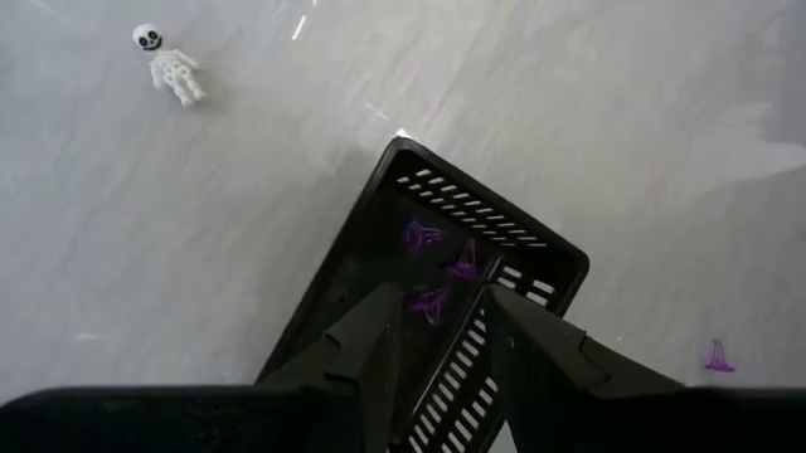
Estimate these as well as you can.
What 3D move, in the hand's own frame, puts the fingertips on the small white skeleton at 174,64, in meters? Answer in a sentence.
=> The hand-frame displacement from the fingertips to the small white skeleton at 174,64 is 0.110m to the left, 0.063m up and 0.089m forward.
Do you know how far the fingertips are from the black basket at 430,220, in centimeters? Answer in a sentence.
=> The straight-line distance between the gripper tips and the black basket at 430,220 is 11.3cm.
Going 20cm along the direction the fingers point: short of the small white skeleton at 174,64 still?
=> no
